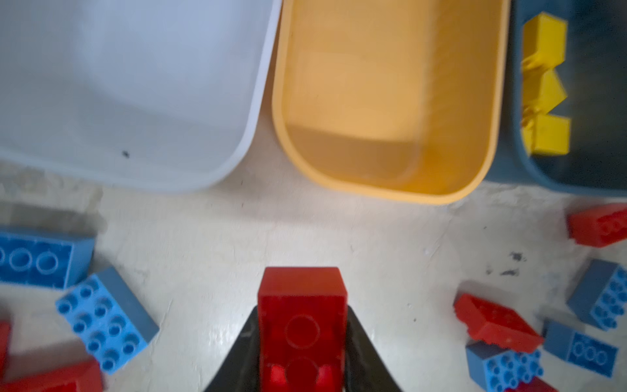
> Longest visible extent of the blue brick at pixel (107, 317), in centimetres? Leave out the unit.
6.3
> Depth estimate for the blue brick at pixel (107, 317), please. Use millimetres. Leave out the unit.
160
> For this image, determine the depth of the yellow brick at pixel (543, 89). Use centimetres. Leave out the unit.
20.6
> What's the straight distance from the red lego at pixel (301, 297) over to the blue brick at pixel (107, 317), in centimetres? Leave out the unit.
17.4
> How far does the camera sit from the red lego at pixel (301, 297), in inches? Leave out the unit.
2.9
